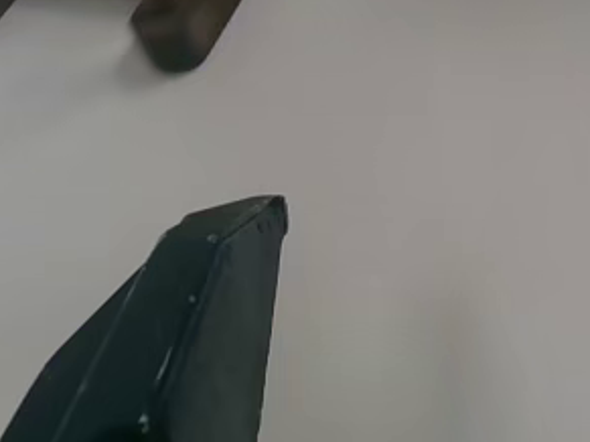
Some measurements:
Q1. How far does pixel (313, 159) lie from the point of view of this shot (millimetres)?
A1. The distance between the lens and pixel (313, 159) is 239 millimetres.

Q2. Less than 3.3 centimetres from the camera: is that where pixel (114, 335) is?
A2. no

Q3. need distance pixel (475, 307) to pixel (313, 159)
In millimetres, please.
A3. The actual distance between pixel (475, 307) and pixel (313, 159) is close to 69 millimetres.

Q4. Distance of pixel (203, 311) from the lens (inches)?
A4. From the lens, pixel (203, 311) is about 3 inches away.

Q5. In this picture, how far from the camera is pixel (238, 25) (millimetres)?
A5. Pixel (238, 25) lies at roughly 277 millimetres from the camera.

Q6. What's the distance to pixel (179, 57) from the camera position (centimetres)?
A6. The z-distance from the camera to pixel (179, 57) is 26 centimetres.

